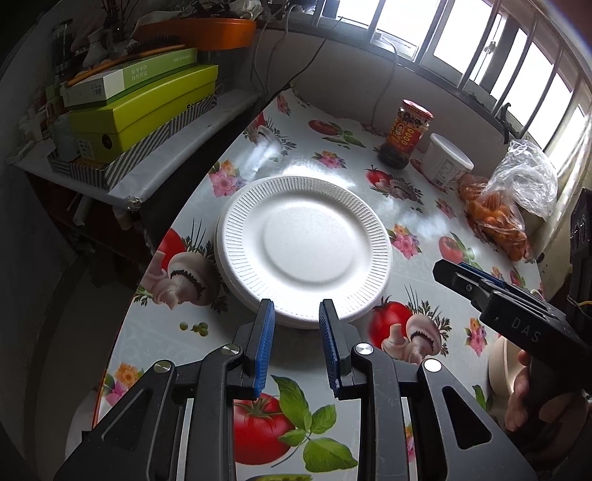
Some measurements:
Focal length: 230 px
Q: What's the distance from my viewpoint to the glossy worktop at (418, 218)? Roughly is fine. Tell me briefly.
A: Approximately 13 inches.
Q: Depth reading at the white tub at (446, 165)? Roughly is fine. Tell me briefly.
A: The camera is 15 inches from the white tub at (446, 165).
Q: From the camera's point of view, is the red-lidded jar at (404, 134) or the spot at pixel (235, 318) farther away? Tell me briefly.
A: Looks like the red-lidded jar at (404, 134).
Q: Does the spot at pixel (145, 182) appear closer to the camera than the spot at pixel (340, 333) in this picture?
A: no
